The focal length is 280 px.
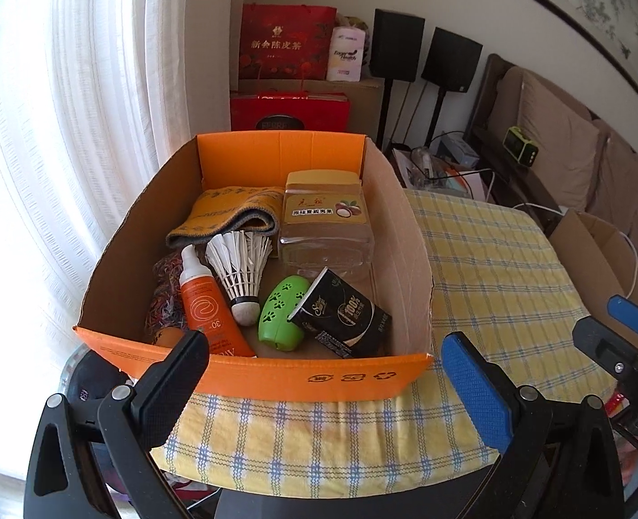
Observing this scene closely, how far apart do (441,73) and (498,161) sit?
0.36 meters

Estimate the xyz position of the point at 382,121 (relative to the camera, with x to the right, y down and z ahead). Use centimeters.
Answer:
(22.3, -48.6, 88.1)

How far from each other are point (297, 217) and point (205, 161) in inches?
7.49

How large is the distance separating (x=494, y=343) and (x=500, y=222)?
0.25 metres

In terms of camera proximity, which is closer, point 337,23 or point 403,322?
point 403,322

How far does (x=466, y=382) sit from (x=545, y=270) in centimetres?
40.7

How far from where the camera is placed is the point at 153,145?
309 millimetres

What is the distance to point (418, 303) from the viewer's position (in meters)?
0.19

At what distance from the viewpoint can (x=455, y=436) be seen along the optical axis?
0.608 feet

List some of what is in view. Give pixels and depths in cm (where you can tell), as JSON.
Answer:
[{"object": "orange sunscreen tube", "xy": [203, 306], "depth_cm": 22.5}, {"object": "orange cardboard box", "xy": [282, 376], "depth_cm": 15.0}, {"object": "folded yellow towel", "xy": [228, 215]}, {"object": "white shuttlecock", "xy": [241, 269], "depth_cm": 24.7}, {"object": "green paw-print case", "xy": [282, 315], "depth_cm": 23.2}, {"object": "yellow lid", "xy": [324, 178], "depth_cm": 31.1}]

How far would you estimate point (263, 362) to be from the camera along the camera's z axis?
13.8cm

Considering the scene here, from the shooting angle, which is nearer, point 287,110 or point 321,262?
point 321,262

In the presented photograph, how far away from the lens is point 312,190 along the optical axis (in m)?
0.29

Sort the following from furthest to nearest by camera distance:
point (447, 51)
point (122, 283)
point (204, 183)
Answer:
1. point (447, 51)
2. point (204, 183)
3. point (122, 283)

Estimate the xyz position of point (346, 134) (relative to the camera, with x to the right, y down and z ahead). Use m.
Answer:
(0.035, -0.163, 0.336)

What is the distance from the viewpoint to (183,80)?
0.897 feet

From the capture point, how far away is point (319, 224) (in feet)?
0.84

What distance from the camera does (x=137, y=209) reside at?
0.23 metres
